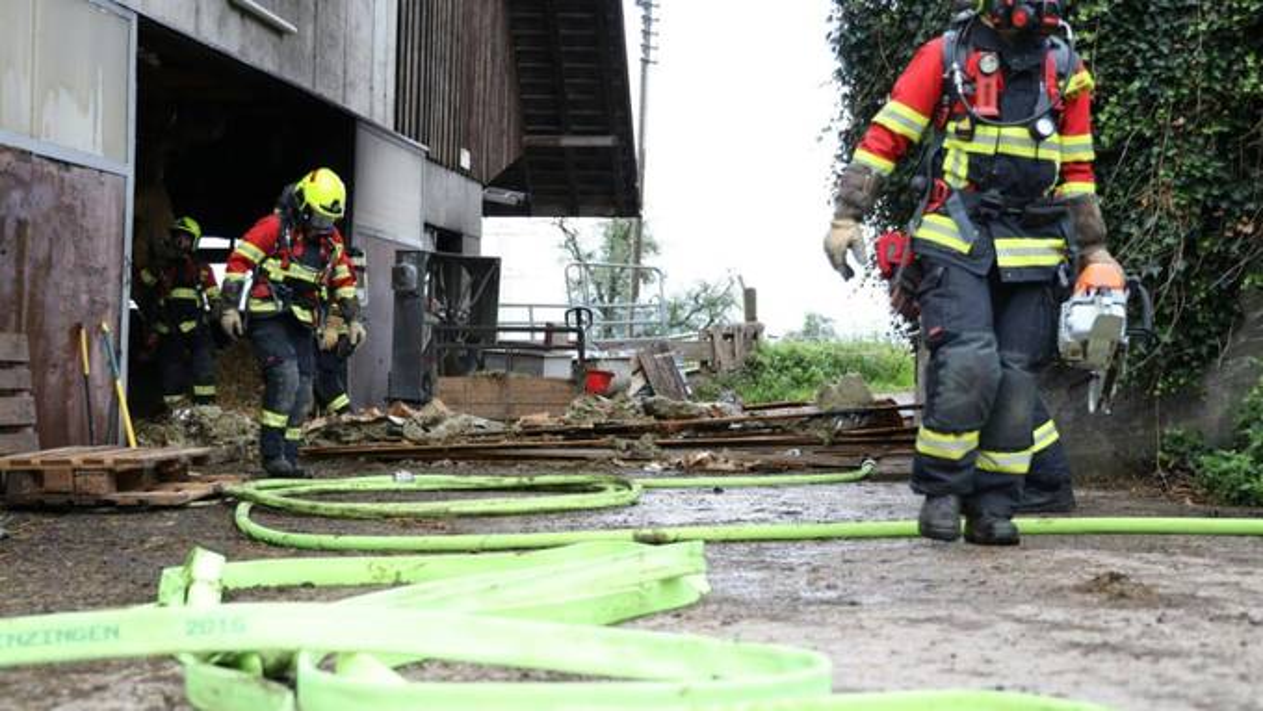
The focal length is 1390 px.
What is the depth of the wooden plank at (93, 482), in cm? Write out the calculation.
Opposite edges: (74, 482), (116, 482)
Physical size ≈ 19.3 cm
Size in the image = 116 - 74 = 42 px
Depth = focal length · physical size / size in the image = 1390 · 19.3 / 42 = 638.7 cm
